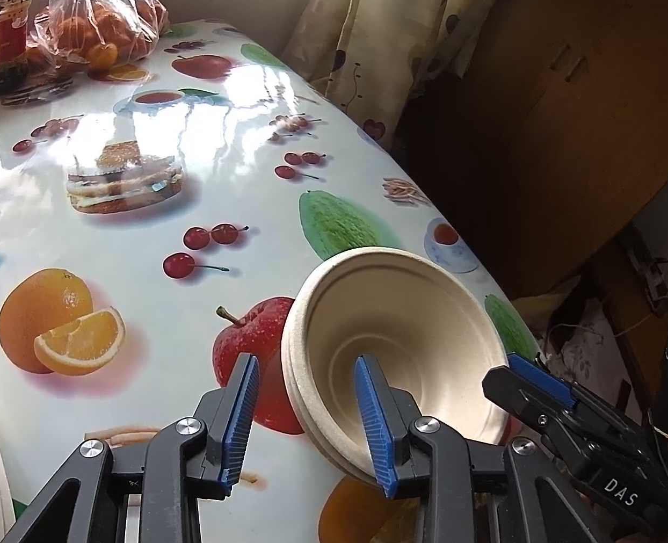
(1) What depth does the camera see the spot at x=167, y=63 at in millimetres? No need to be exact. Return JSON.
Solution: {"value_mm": 326}
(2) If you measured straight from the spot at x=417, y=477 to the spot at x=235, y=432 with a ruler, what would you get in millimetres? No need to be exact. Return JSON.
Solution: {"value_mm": 47}
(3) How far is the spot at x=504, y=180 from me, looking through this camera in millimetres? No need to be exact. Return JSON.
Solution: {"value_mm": 827}
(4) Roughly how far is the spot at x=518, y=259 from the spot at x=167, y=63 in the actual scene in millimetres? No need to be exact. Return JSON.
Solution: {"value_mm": 946}
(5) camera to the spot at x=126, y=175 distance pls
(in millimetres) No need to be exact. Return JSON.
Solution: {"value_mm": 205}
